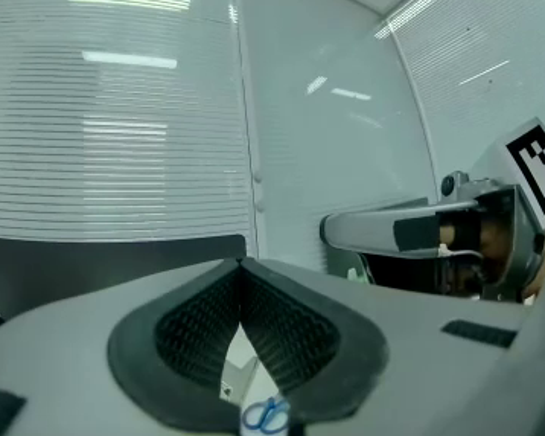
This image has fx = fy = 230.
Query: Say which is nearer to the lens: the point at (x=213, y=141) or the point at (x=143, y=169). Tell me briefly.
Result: Closer: the point at (x=143, y=169)
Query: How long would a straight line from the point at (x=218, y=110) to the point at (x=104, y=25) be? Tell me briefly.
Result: The distance is about 51.2 centimeters.
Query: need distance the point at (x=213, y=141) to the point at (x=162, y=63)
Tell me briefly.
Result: About 31.8 centimeters.
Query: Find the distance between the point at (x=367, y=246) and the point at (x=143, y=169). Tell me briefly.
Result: About 60.4 centimeters apart.
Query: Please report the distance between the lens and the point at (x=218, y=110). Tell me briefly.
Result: Estimated at 66.5 centimeters.
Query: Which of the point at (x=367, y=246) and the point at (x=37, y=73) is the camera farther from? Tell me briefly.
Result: The point at (x=37, y=73) is more distant.
